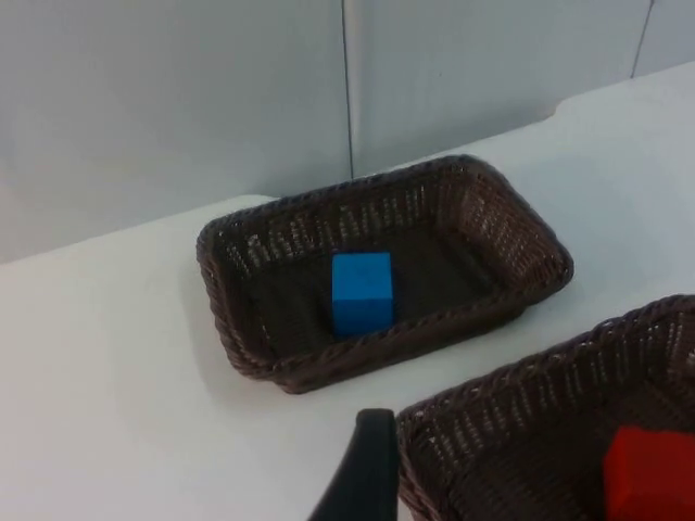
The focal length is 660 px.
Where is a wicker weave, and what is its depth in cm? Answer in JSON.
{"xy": [476, 257], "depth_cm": 63.6}
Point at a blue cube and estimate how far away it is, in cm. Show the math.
Pixel: (363, 288)
Edge pixels: (332, 294), (392, 294)
Size in pixels = 392 - 332 = 60 px
Real size ≈ 4.8 cm
Depth = focal length · real size / size in pixels = 660 · 4.8 / 60 = 52.8 cm
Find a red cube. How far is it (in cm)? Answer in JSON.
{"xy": [647, 466], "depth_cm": 42.8}
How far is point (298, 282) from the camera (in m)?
0.62
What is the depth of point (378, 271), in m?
0.55
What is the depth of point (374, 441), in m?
0.10
